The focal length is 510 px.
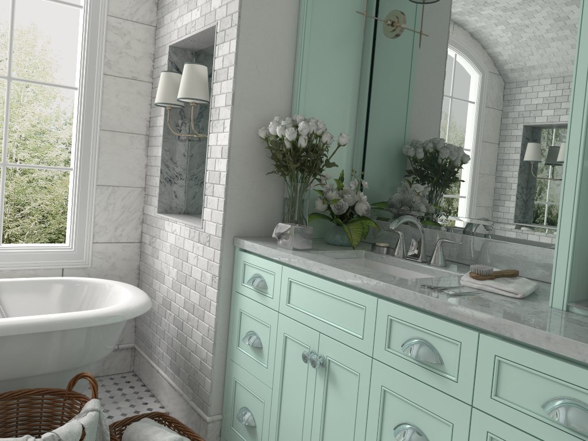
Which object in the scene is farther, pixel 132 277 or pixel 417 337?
pixel 132 277

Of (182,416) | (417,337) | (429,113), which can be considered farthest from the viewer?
(182,416)

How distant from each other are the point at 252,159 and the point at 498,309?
1521 millimetres

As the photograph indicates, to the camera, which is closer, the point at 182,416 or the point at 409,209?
the point at 409,209

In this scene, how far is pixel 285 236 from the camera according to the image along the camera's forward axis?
235cm

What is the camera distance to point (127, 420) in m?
2.43

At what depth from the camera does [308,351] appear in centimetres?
202

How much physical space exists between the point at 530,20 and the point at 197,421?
2.52m

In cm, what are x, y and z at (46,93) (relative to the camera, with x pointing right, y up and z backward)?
(-376, 160, -774)

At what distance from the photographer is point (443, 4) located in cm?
248

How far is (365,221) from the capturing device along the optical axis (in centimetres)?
261

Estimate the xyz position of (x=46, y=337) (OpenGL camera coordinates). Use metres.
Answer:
(-1.12, -0.62, -2.30)

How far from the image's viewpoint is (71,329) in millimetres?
2357

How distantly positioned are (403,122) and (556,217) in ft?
3.10

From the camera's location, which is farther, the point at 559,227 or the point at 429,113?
the point at 429,113

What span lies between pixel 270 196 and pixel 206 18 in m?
1.06

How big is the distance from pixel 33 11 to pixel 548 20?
765 cm

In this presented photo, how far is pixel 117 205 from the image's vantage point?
136 inches

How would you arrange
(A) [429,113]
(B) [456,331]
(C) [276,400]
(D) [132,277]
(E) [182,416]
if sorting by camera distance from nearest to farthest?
(B) [456,331], (C) [276,400], (A) [429,113], (E) [182,416], (D) [132,277]

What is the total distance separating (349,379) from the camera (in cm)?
187

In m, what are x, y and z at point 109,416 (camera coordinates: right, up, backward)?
(-1.07, -1.26, -2.95)

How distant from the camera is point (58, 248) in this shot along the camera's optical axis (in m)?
3.26

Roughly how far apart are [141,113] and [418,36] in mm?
1928
